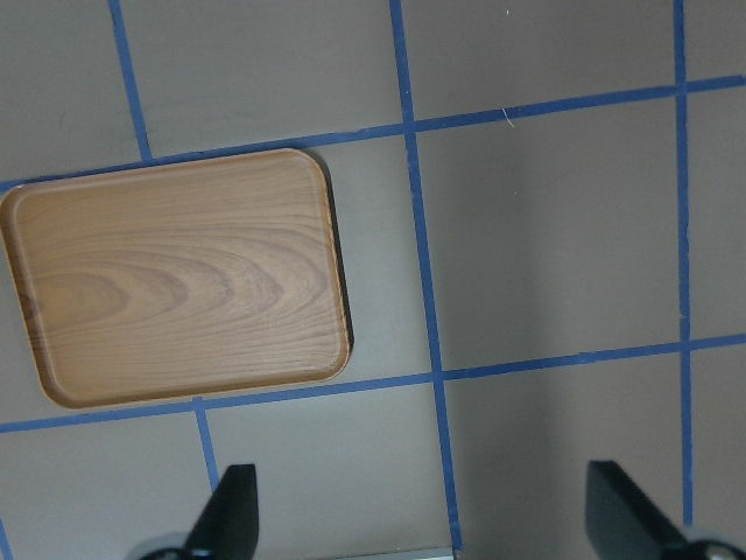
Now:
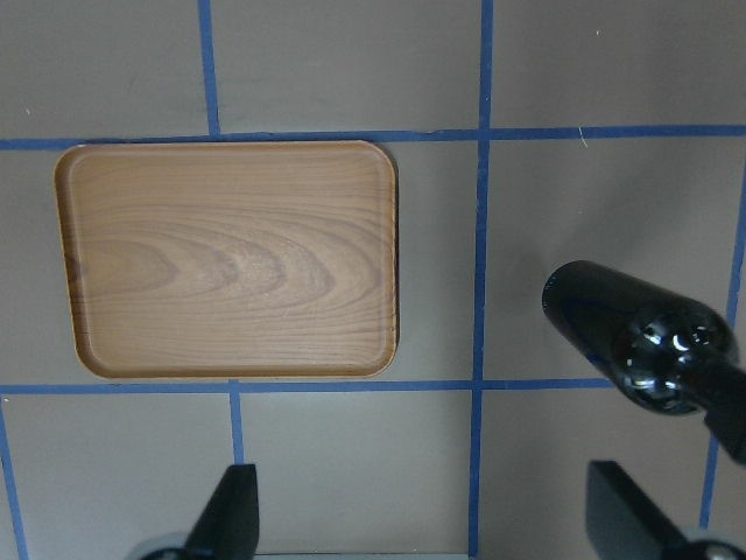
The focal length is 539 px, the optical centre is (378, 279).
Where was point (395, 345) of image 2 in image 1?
[349, 346]
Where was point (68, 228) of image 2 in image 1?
[19, 267]
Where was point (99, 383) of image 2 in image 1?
[68, 414]
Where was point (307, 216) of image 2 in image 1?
[246, 228]
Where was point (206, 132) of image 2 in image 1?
[139, 158]
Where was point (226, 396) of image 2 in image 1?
[192, 414]
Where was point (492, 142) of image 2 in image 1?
[418, 134]
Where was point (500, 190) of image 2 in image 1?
[433, 180]
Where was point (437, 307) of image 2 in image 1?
[387, 303]
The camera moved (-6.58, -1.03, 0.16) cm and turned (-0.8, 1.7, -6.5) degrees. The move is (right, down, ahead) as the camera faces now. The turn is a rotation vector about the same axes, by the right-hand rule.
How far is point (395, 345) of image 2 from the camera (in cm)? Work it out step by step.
Match in image 1: (349, 346)
Lens distortion: small
Corrected for the turn = (349, 346) rotated by (0.8, -1.7, 6.5) degrees = (326, 334)
Shift in x = 326 - 395 = -69 px
Pixels from centre = 326 - 378 = -52 px
Depth = (focal length * move right - pixels from centre * move ahead) / shift = (539 * (-6.58) - (-52) * 0.16) / (-69) = (-3546.62 - (-8.32)) / (-69) = -3538.3 / (-69) = 51.3 cm
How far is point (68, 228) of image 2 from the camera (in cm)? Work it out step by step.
Match in image 1: (19, 267)
Lens distortion: small
Corrected for the turn = (19, 267) rotated by (0.8, -1.7, 6.5) degrees = (-1, 217)
Shift in x = -1 - 68 = -69 px
Pixels from centre = -1 - 378 = -379 px
Depth = (focal length * move right - pixels from centre * move ahead) / shift = (539 * (-6.58) - (-379) * 0.16) / (-69) = (-3546.62 - (-60.64)) / (-69) = -3485.98 / (-69) = 50.5 cm
